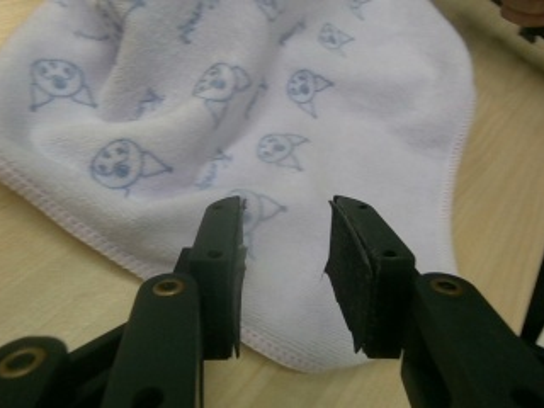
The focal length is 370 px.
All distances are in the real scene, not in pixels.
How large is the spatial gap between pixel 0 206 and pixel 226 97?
99mm

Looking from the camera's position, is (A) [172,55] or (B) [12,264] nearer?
(B) [12,264]

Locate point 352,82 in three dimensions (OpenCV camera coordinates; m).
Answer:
(0.047, -0.072, 0.220)

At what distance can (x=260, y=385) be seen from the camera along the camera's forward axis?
0.419 ft

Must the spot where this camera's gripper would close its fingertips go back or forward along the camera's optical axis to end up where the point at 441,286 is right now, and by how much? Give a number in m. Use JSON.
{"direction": "back", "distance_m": 0.041}

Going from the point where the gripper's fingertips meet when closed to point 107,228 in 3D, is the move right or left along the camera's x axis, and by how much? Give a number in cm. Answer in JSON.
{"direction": "left", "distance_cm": 5.6}

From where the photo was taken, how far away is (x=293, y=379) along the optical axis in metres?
0.13

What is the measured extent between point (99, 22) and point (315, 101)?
0.375ft

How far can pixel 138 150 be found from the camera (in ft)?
0.44

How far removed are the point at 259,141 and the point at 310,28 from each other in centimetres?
9.7

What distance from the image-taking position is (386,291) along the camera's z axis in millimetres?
75

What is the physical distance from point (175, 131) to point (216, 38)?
0.186 ft

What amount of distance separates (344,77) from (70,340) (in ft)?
0.63

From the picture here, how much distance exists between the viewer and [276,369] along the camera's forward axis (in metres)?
0.13

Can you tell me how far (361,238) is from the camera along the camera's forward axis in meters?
0.08

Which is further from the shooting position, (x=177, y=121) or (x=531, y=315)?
(x=531, y=315)

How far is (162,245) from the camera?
0.381ft

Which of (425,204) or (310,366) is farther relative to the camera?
(425,204)

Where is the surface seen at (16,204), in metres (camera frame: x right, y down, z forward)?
(-0.090, 0.000, 0.123)

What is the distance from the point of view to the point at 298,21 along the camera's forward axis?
0.22 metres

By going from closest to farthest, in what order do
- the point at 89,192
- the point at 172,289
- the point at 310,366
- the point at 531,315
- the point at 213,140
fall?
the point at 172,289, the point at 89,192, the point at 310,366, the point at 213,140, the point at 531,315

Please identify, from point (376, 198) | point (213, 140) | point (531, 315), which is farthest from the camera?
point (531, 315)

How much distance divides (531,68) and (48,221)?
43.9 cm

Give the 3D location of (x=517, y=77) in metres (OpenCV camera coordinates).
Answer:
(0.226, -0.117, 0.351)

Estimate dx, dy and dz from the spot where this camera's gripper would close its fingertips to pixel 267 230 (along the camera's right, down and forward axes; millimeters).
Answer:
(-6, 4, 35)

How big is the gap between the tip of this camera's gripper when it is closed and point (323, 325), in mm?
43

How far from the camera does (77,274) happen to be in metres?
0.12
